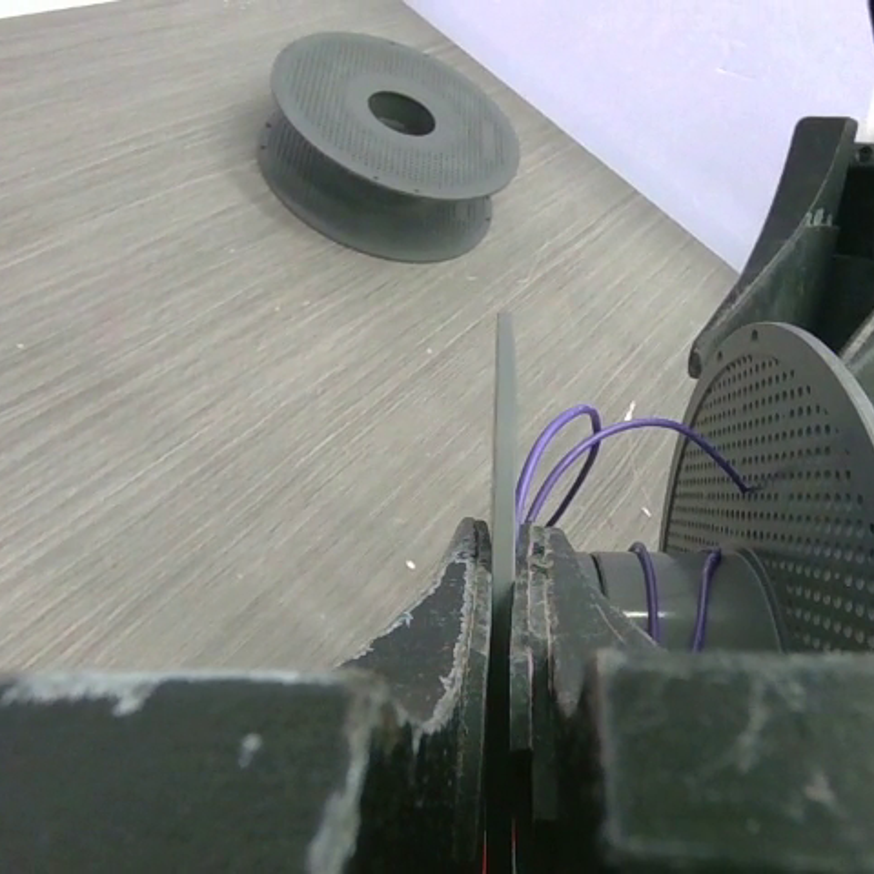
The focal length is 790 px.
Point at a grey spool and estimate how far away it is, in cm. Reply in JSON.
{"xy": [386, 150], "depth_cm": 57.9}
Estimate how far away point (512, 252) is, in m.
0.681
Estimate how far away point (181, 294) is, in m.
0.510
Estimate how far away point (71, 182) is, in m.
0.523
